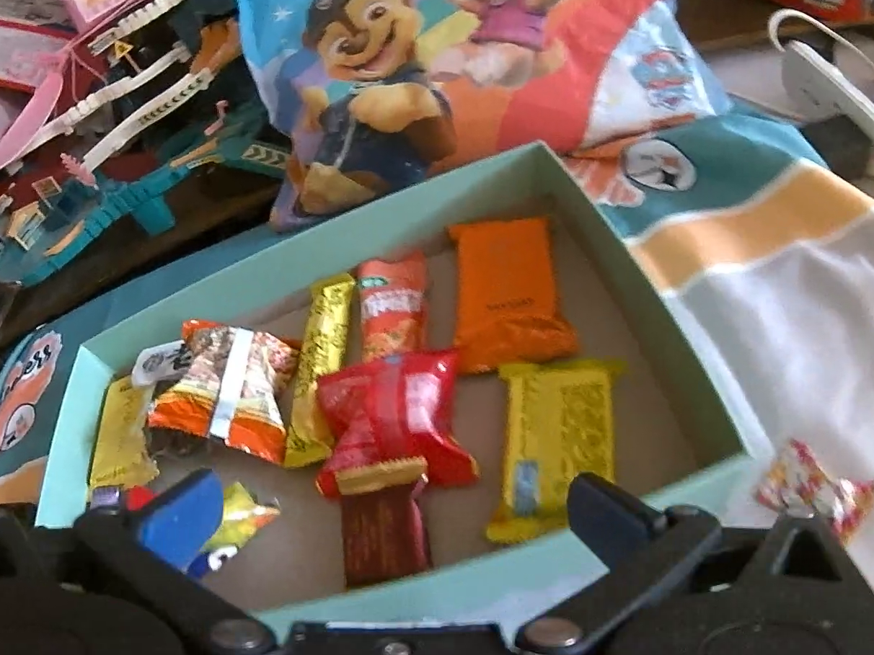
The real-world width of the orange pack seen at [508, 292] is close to 2.2 inches.
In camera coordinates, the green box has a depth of 8.2 inches.
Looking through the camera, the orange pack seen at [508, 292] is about 11.8 inches away.
